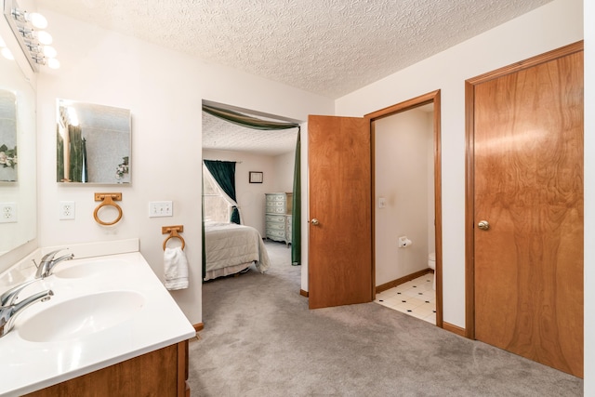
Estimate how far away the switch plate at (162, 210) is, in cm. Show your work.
Endpoints: (148, 209), (173, 209)
Actual size ≈ 19.7 cm
Apparent size = 173 - 148 = 25 px
Focal length ≈ 260 px
Distance = focal length * actual size / apparent size = 260 * 19.7 / 25 = 204.9 cm
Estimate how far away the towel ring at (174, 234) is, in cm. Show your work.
Endpoints: (182, 225), (182, 250)
Actual size ≈ 20.5 cm
Apparent size = 250 - 225 = 25 px
Distance = focal length * actual size / apparent size = 260 * 20.5 / 25 = 213.2 cm
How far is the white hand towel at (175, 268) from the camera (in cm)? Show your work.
Endpoints: (174, 247), (177, 290)
Actual size ≈ 34.3 cm
Apparent size = sqrt((177 - 174)^2 + (290 - 247)^2) = 43 px
Distance = focal length * actual size / apparent size = 260 * 34.3 / 43 = 207.4 cm
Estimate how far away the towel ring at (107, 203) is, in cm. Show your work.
Endpoints: (108, 194), (108, 226)
Actual size ≈ 22.6 cm
Apparent size = 226 - 194 = 32 px
Distance = focal length * actual size / apparent size = 260 * 22.6 / 32 = 183.6 cm
